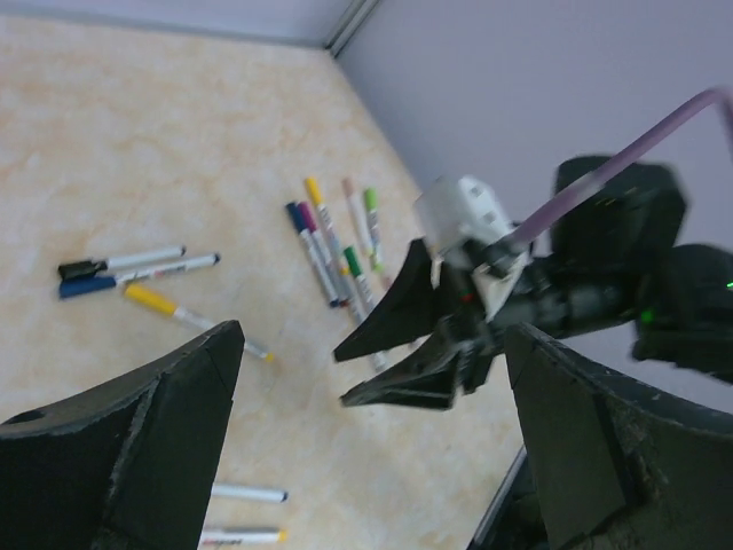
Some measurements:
<question>Is the yellow-capped pen at (135,292) to the gripper's left or to its right? Tell me briefly.</question>
<answer>Measured against the claw, the yellow-capped pen at (135,292) lies left.</answer>
<question>The yellow-capped pen at (135,292): still ahead of the fingertips after they advance 0.1 meters in the direction they face?</question>
<answer>Yep.</answer>
<question>How far off is the blue-capped pen at (291,206) from whoever took this picture? Tell me briefly.</question>
<answer>The distance from the camera to the blue-capped pen at (291,206) is 0.540 meters.</answer>
<question>Checking: how far is the blue cap at (70,289) from my camera right now? Tell me briefly.</question>
<answer>The blue cap at (70,289) has a depth from the camera of 0.342 meters.</answer>
<question>Tell me the sideways offset of the blue cap at (70,289) relative to the end effector. Tell me briefly.</question>
<answer>Measured left/right from the fingertips, the blue cap at (70,289) sits 0.236 meters left.</answer>
